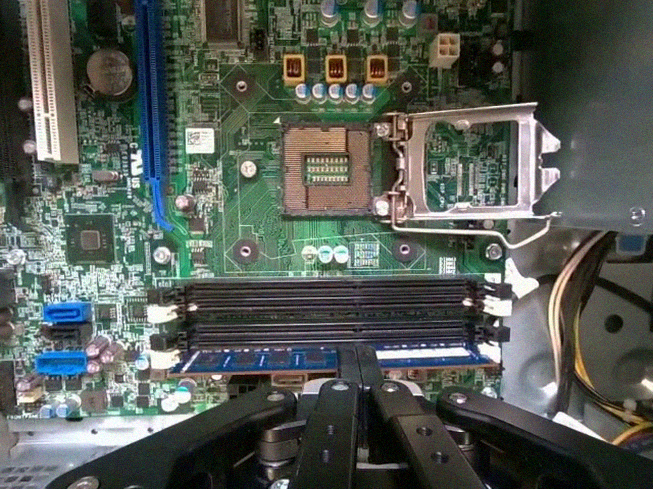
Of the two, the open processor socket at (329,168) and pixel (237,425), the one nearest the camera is pixel (237,425).
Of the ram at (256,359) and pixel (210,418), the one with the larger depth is the ram at (256,359).
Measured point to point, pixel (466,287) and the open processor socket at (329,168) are three inches apart.
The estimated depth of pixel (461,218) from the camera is seven inches.
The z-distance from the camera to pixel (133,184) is seven inches.
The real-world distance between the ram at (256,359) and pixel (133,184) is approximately four inches.
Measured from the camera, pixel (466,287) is seven inches away.
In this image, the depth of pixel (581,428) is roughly seven inches.
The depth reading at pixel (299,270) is seven inches.
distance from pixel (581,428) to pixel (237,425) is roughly six inches
